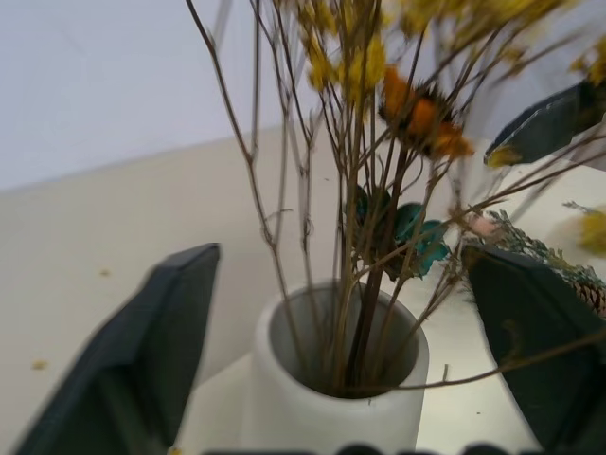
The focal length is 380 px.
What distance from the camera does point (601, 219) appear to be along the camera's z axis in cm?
46.1

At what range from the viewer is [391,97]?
11.8cm

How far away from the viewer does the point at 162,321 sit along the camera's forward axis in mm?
65

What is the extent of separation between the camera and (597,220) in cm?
46.1

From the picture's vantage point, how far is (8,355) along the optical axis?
265 millimetres

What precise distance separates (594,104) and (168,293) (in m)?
0.21

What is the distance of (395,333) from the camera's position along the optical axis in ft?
0.48

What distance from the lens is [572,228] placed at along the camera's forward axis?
46.3cm

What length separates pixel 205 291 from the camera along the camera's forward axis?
0.285 feet

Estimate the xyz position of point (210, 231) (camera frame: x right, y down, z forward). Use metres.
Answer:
(-0.103, 0.003, 0.413)

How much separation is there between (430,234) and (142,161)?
0.52m

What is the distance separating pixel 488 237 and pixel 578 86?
231mm

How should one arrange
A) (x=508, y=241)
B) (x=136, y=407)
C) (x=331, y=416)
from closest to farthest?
(x=136, y=407)
(x=331, y=416)
(x=508, y=241)

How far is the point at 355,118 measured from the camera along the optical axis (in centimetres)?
10.8

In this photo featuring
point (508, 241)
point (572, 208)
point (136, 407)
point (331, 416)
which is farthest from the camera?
point (572, 208)

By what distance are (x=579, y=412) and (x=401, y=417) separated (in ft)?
0.23

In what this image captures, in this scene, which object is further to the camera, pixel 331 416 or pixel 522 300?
pixel 331 416

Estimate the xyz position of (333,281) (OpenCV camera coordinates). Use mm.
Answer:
(12, 20, 147)

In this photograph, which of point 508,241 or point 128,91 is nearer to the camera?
point 508,241

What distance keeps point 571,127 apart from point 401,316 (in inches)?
5.25

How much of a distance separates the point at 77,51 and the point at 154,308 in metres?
0.52

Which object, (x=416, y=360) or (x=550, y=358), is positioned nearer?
(x=550, y=358)

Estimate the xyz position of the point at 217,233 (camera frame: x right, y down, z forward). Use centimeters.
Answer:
(-9.5, 0.5, 41.1)
